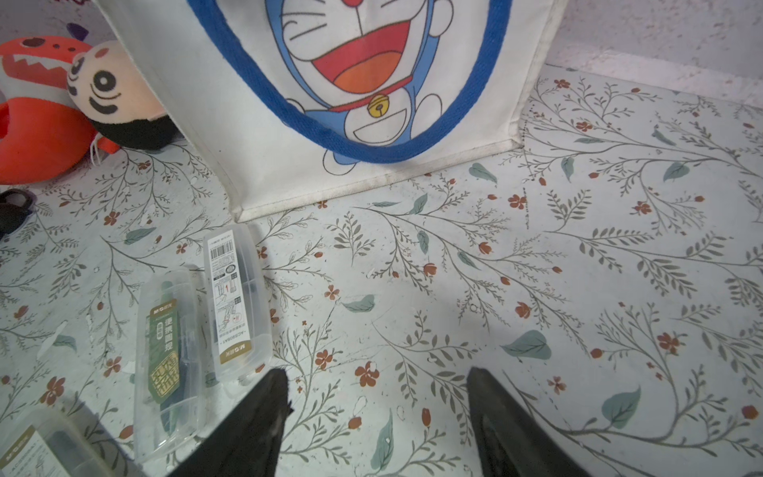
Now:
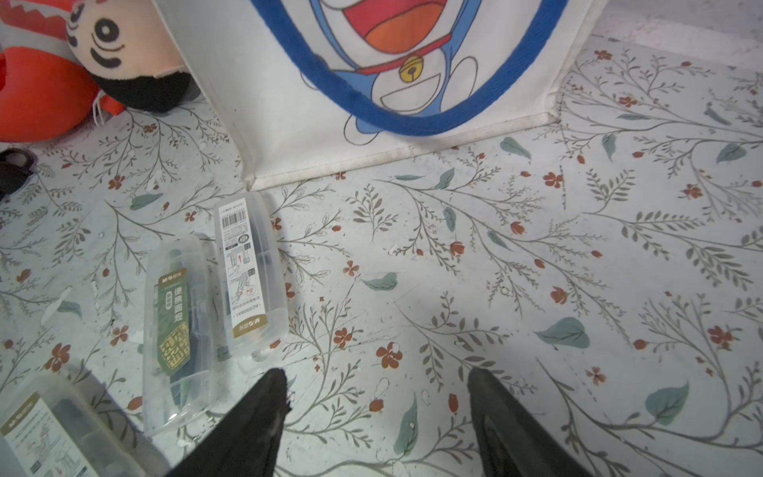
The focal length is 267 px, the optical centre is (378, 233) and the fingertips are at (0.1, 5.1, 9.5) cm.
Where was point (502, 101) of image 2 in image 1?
[468, 131]
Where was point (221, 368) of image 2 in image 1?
[209, 393]
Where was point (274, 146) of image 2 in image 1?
[259, 180]
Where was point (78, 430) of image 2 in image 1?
[71, 460]
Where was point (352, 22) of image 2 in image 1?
[321, 70]
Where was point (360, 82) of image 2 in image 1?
[332, 120]
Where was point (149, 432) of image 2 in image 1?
[140, 459]
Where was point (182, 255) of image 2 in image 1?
[173, 286]
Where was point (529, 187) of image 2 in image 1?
[496, 209]
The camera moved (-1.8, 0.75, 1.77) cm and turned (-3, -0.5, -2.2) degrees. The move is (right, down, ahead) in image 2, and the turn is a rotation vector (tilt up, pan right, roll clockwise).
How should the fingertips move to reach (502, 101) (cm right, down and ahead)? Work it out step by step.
Same point in image 1: (468, 131)
Lens distortion: small
With the camera's turn undone = (468, 131) rotated by (3, 0.5, 2.2) degrees = (477, 118)
Shift in x = 477 - 502 = -25 px
Pixels from centre = 477 - 378 = 99 px
Depth = (focal length * move right - pixels from centre * move ahead) / shift = (267 * (-1.8) - 99 * 1.77) / (-25) = (-480.6 - 175.23) / (-25) = -655.83 / (-25) = 26.2 cm
Right of the camera: about 12.2 cm
Down from the camera: about -12.1 cm
Offset = (right, down, depth) - fingertips = (12.2, -12.1, 26.2) - (0.1, 5.1, 9.5) = (12.1, -17.2, 16.7) cm
Would closing now pinch that exact spot? no
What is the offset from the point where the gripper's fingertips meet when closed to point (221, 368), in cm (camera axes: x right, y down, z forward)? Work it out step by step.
Same point in image 1: (209, 393)
Lens distortion: small
With the camera's turn undone = (209, 393) rotated by (3, 0.5, 2.2) degrees = (211, 368)
Shift in x = 211 - 221 = -10 px
Pixels from centre = 211 - 378 = -167 px
Depth = (focal length * move right - pixels from centre * move ahead) / shift = (267 * (-1.8) - (-167) * 1.77) / (-10) = (-480.6 - (-295.59)) / (-10) = -185.01 / (-10) = 18.5 cm
Right of the camera: about -10.9 cm
Down from the camera: about 8.7 cm
Offset = (right, down, depth) - fingertips = (-10.9, 8.7, 18.5) - (0.1, 5.1, 9.5) = (-11.0, 3.6, 9.0) cm
Would closing now pinch that exact spot? no
